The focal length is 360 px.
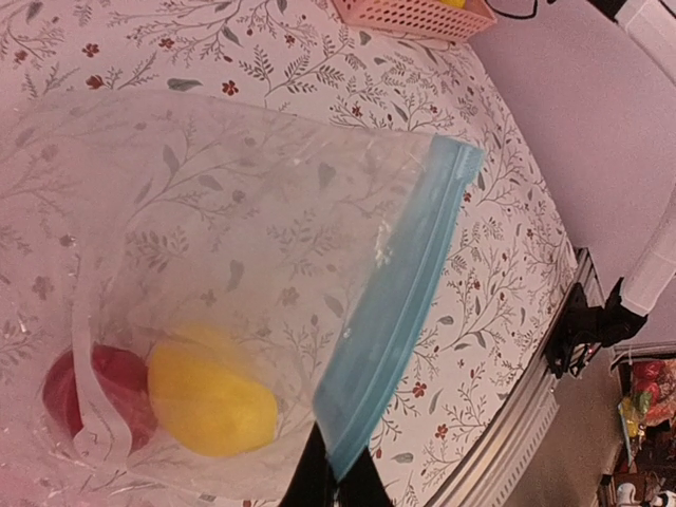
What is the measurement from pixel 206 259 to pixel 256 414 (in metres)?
0.135

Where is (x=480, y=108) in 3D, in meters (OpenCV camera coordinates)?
(0.235, -0.227, 0.521)

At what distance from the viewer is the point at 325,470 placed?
67mm

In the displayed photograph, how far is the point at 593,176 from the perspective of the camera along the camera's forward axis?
56.6 centimetres

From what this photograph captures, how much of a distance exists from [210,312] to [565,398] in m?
0.583

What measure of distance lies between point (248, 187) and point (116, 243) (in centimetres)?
11.9

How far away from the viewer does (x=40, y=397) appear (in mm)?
179

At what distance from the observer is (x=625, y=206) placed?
1.768 feet

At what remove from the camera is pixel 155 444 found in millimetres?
205

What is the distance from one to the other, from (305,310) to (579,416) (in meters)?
0.593

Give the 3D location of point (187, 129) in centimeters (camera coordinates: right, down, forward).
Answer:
(-12.5, -10.2, 27.8)

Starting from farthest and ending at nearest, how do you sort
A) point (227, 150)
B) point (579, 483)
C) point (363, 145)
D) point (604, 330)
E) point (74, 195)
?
point (579, 483)
point (604, 330)
point (363, 145)
point (227, 150)
point (74, 195)

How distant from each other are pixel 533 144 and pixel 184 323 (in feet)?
2.266

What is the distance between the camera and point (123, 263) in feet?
0.764

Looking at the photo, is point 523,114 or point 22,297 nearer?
point 22,297

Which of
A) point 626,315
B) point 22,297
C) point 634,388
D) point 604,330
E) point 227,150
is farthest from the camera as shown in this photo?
point 634,388

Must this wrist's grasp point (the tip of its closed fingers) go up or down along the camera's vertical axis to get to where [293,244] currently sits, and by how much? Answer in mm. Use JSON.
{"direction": "up", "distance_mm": 55}

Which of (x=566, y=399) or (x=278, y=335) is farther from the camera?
(x=566, y=399)

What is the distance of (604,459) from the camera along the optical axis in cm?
57.1

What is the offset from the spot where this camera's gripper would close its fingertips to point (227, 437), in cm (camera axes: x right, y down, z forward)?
(-5.6, 4.7, 7.1)

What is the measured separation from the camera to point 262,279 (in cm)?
28.6

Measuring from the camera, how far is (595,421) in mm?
553

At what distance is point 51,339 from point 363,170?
318 millimetres

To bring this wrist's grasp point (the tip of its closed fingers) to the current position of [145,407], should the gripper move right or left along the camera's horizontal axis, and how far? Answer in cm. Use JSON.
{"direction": "left", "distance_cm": 12.3}

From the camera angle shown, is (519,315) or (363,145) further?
(519,315)

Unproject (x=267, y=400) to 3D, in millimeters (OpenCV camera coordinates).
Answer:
(-37, 84, 184)

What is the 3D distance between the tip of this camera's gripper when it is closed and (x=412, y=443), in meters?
0.285
